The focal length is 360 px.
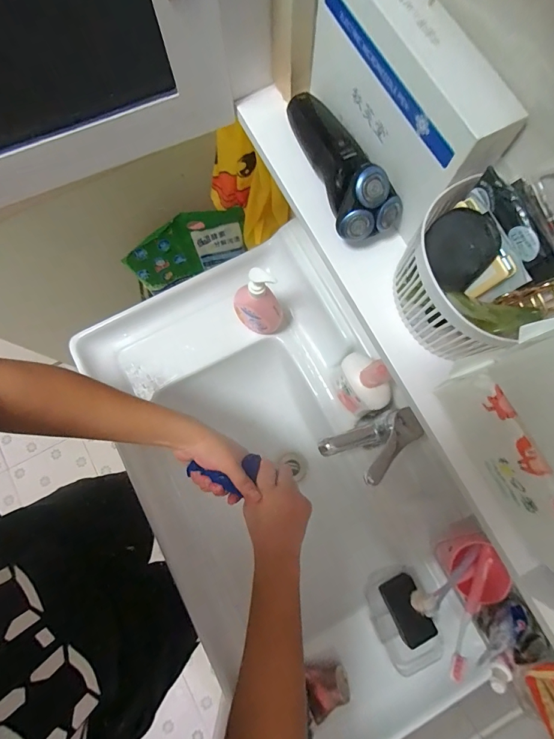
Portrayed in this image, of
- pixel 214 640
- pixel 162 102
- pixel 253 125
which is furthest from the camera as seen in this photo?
pixel 214 640

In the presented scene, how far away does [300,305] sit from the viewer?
2.315 feet

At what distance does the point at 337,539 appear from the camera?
712 millimetres

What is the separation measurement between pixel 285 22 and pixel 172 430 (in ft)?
1.407

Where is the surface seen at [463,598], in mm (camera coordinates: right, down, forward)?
(251, 308, 484)

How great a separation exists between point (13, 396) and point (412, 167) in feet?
1.427

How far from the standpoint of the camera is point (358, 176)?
0.282m

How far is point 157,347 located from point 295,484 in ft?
1.224

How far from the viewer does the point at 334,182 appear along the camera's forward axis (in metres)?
0.304

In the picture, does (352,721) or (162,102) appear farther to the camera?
(352,721)

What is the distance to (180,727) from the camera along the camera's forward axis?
1.182m

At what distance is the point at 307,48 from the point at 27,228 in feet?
2.365

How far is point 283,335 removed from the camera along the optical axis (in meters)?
0.687

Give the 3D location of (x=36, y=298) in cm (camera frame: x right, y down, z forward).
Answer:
(-59.1, -17.5, 88.5)

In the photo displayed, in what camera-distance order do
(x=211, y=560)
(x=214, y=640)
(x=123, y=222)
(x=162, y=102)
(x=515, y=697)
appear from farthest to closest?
(x=123, y=222)
(x=211, y=560)
(x=214, y=640)
(x=515, y=697)
(x=162, y=102)

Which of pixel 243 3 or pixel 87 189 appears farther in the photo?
pixel 87 189

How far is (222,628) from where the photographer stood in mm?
661

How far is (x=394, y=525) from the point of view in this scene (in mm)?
666

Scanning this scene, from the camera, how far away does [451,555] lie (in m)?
0.497

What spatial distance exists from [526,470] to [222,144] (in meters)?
0.642

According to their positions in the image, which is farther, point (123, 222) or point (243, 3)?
point (123, 222)

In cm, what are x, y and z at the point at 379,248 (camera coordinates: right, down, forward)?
(9.6, -11.3, 33.6)

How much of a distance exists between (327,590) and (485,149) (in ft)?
2.322
